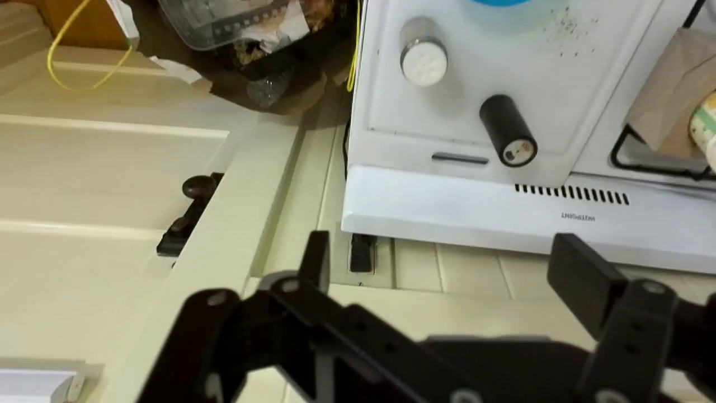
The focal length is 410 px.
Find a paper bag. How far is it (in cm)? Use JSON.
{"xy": [679, 84], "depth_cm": 43.7}
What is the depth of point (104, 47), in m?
1.430
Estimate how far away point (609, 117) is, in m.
0.510
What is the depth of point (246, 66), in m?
0.639
